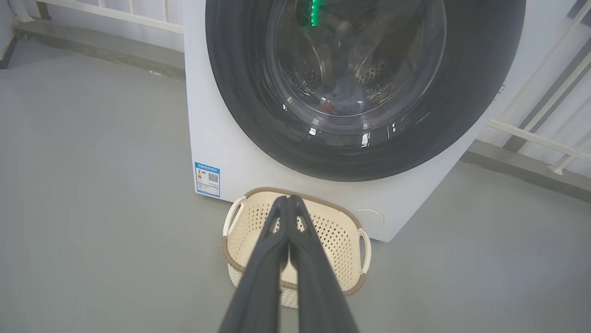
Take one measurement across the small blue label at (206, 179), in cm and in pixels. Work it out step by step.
Actual size ≈ 6.8 cm
Edges: (195, 179), (220, 179)
Apparent size = 220 - 195 = 25 px
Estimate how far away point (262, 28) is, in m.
0.37
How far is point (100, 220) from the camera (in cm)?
51.2
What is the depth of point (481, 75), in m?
0.32
